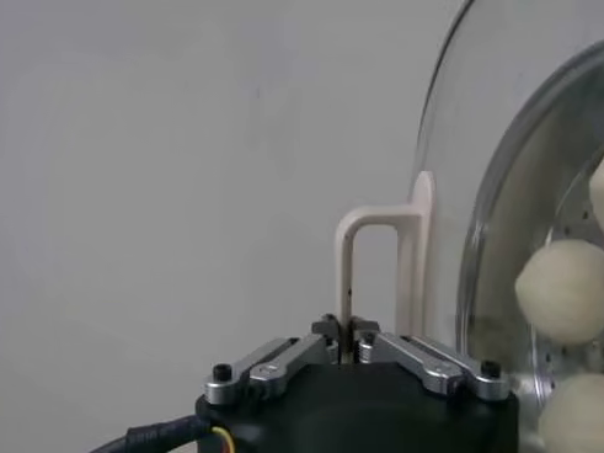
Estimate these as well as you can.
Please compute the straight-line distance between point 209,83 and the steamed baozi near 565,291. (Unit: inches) 17.7 in
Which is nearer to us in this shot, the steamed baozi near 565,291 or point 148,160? the steamed baozi near 565,291
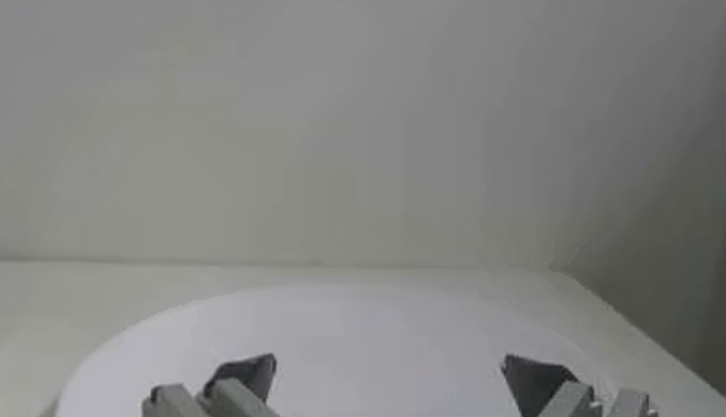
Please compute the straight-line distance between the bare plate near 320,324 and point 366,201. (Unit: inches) 8.5 in
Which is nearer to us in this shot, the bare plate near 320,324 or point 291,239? the bare plate near 320,324
